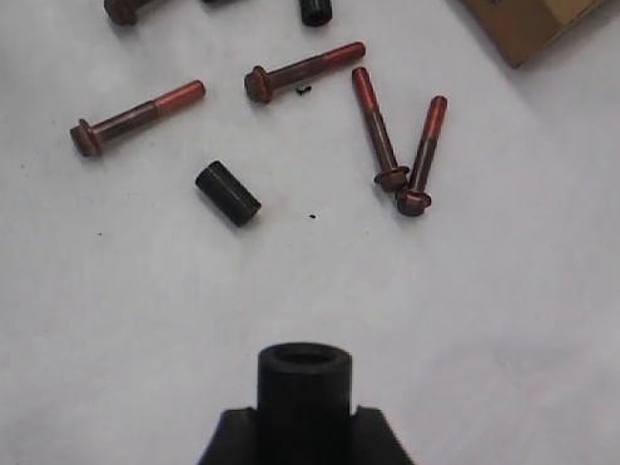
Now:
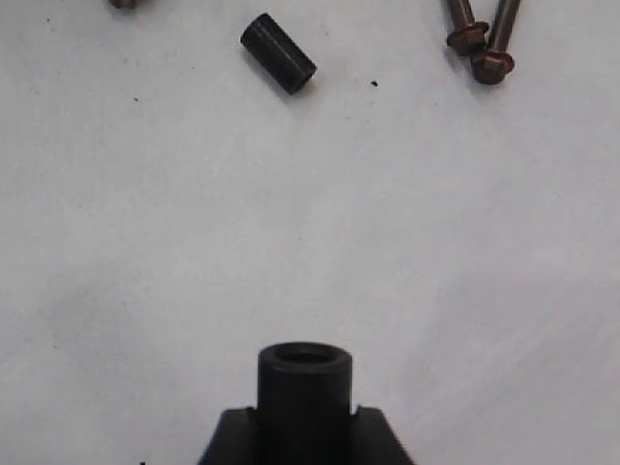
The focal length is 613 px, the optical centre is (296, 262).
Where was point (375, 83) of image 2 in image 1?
[313, 216]
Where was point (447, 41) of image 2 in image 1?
[375, 180]
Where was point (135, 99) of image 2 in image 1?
[100, 234]
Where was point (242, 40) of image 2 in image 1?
[196, 182]
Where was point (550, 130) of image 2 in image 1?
[466, 255]
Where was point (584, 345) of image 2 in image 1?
[505, 447]
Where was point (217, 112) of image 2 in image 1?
[173, 243]
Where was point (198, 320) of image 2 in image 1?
[152, 434]
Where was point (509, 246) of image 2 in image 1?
[435, 358]
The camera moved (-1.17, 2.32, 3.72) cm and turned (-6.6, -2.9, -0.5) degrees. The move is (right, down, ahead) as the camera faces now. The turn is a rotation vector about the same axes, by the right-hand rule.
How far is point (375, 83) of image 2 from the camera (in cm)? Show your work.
Match in image 1: (313, 216)
Lens distortion: small
Without the rotation = (313, 216) rotated by (6.6, 2.9, 0.5) degrees = (345, 144)
Shift in y = 144 - 83 = 61 px
Pixels from centre = 144 - 262 = -118 px
Depth = (focal length × move down - pixels from centre × move ahead) / shift = (613 × 2.32 - (-118) × 3.72) / 61 = (1422.16 - (-438.96)) / 61 = 1861.12 / 61 = 30.5 cm
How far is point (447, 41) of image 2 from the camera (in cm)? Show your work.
Match in image 1: (375, 180)
Lens distortion: small
Without the rotation = (375, 180) rotated by (6.6, 2.9, 0.5) degrees = (410, 107)
Shift in y = 107 - 41 = 66 px
Pixels from centre = 107 - 262 = -155 px
Depth = (focal length × move down - pixels from centre × move ahead) / shift = (613 × 2.32 - (-155) × 3.72) / 66 = (1422.16 - (-576.6)) / 66 = 1998.76 / 66 = 30.3 cm
